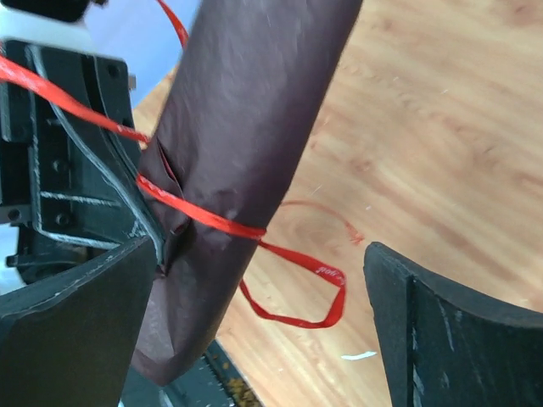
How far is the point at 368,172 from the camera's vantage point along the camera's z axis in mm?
440

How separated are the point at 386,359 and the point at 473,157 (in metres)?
0.36

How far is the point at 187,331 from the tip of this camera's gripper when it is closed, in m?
0.06

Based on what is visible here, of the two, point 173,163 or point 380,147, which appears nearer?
point 173,163

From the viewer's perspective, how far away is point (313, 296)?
0.41 meters

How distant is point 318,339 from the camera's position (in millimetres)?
390

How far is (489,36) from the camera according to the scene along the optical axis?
0.45m

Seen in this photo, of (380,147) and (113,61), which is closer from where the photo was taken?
(113,61)

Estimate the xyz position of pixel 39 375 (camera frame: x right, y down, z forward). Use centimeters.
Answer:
(-4.8, 3.6, 7.5)

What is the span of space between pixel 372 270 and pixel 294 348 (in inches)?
11.76

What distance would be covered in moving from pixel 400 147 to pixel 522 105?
0.446 ft

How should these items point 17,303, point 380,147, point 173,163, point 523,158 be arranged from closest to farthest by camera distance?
point 17,303 < point 173,163 < point 523,158 < point 380,147

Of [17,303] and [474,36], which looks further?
[474,36]

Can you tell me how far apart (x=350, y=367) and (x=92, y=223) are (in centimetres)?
29.2

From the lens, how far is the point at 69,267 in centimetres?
40.5

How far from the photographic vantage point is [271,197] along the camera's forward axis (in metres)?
0.15

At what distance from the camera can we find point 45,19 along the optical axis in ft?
0.63

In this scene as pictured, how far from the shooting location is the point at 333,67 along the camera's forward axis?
0.14 meters

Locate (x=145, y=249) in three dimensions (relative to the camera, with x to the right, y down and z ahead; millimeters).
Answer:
(-47, 17, 135)

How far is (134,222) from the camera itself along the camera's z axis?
0.586 ft

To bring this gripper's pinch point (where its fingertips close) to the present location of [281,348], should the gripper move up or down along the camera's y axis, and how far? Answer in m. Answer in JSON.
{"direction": "down", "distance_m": 0.143}

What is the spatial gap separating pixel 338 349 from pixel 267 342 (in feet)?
0.26

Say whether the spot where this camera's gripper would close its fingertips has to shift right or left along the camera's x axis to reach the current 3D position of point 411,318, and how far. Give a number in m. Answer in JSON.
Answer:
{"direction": "right", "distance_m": 0.041}

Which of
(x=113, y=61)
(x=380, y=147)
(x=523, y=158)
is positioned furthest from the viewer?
(x=380, y=147)

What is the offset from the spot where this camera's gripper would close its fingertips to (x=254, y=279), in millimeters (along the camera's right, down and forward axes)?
(-16, 75, 295)

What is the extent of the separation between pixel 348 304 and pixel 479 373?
1.124 feet

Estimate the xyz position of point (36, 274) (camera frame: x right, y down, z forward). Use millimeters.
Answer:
(-256, 77, 395)
